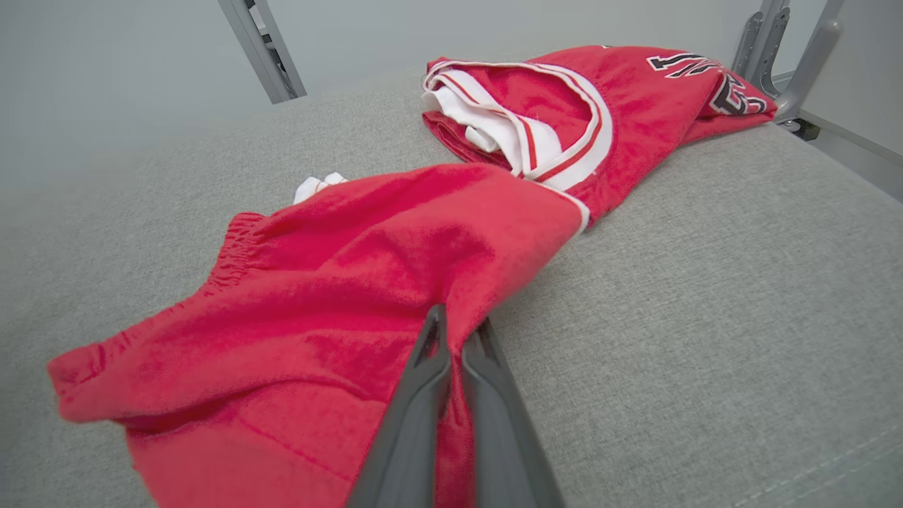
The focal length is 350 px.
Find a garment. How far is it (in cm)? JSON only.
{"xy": [575, 117], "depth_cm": 20.1}
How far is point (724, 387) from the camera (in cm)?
12.8
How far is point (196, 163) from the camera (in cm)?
31.1
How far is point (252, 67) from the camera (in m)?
0.594
